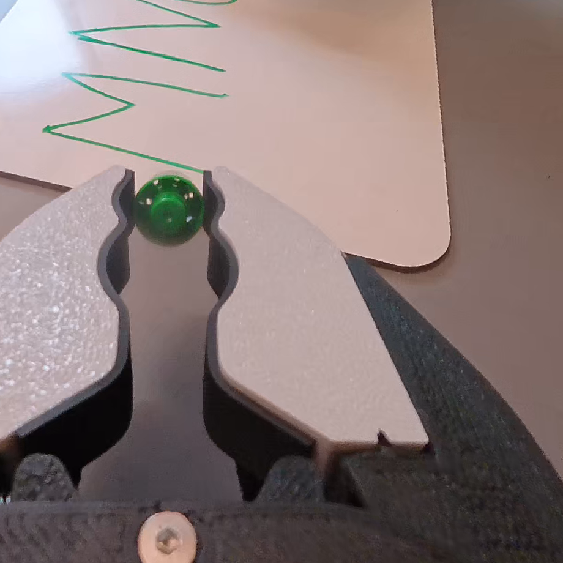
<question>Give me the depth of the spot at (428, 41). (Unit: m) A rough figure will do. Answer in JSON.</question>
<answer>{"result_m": 0.28}</answer>
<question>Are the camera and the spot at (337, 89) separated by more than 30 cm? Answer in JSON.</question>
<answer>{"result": false}</answer>
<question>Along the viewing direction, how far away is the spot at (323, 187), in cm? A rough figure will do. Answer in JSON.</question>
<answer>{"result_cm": 22}</answer>
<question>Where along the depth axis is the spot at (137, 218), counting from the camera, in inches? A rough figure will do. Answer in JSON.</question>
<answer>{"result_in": 5}</answer>
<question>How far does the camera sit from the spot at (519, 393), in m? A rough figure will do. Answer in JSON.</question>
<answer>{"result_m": 0.19}</answer>
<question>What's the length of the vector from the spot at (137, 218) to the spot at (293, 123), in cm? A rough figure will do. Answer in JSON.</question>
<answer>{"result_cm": 13}</answer>
